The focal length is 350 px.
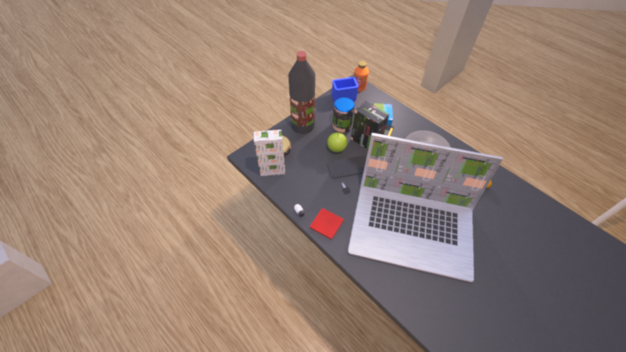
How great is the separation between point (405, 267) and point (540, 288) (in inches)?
14.57

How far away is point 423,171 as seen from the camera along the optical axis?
1.02 metres

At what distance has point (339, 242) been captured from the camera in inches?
40.51

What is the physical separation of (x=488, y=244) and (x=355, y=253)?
401mm

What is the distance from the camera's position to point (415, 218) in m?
1.06

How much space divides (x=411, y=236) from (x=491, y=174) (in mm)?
284

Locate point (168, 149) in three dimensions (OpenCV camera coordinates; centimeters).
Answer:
(-88.7, -16.5, 212.0)

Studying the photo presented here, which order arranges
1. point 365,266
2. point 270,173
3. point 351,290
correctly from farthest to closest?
1. point 351,290
2. point 270,173
3. point 365,266

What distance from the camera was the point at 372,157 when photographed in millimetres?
1034

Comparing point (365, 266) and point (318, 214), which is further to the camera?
point (318, 214)

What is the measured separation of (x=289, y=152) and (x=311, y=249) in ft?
2.29

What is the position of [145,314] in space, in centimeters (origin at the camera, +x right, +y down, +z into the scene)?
(-75.2, 62.3, 155.7)

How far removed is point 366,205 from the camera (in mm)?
1090

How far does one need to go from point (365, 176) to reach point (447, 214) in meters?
0.28

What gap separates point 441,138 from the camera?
4.097 ft

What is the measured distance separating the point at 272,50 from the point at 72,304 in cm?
208.7

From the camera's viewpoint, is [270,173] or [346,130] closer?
[270,173]

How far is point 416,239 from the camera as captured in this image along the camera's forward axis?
1.02 m

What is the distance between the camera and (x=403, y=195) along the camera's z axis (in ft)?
3.64

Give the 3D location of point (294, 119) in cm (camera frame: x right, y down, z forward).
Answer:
(-6.6, -20.3, 123.2)

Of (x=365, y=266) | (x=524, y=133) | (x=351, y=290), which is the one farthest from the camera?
(x=524, y=133)

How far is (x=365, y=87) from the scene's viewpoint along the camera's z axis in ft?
4.64

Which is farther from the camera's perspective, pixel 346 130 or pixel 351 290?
pixel 351 290
